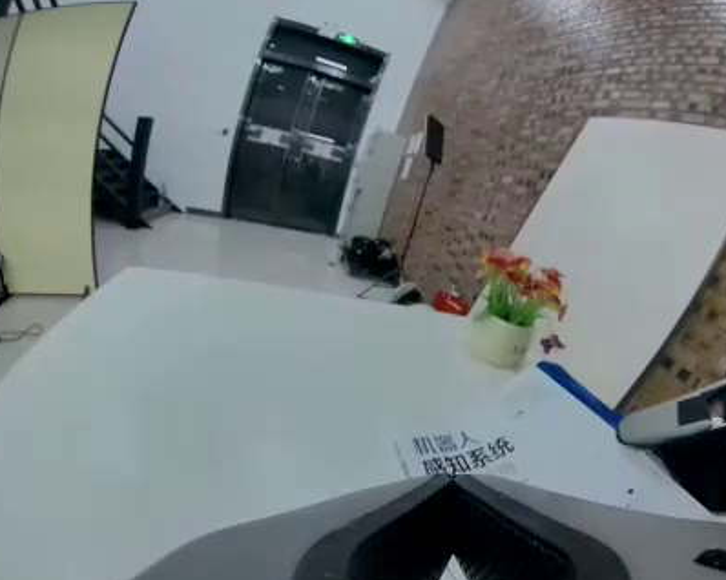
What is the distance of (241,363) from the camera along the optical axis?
0.303m

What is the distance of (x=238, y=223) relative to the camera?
4.685m

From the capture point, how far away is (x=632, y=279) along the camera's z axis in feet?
2.151

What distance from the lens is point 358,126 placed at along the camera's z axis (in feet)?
15.092

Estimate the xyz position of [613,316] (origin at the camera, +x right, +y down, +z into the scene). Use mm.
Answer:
(833, 58, 678)

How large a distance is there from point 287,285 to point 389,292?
3.424ft

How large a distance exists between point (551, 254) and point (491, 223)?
84.5 cm

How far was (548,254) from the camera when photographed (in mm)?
1047

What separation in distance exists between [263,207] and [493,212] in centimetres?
410.2

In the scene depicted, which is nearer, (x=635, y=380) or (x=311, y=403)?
(x=311, y=403)

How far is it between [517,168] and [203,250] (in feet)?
10.266

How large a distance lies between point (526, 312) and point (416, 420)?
0.892 ft

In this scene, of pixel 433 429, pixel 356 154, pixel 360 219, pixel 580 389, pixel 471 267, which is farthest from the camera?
pixel 356 154

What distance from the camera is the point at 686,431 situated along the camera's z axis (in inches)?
3.44

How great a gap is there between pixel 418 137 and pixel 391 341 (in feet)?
12.500

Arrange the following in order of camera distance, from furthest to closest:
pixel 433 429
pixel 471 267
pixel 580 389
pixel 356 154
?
pixel 356 154 → pixel 471 267 → pixel 580 389 → pixel 433 429

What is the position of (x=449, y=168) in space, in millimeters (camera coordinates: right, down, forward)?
(782, -1210, 2553)

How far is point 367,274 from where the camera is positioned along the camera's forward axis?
3.499 meters

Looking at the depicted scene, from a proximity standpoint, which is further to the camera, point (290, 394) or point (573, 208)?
point (573, 208)

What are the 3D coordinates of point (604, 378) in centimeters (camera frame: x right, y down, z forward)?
(76.4, 26.6, 62.6)

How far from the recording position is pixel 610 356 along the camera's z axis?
638 mm

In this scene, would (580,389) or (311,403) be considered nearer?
(311,403)

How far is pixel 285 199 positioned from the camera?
4887 mm
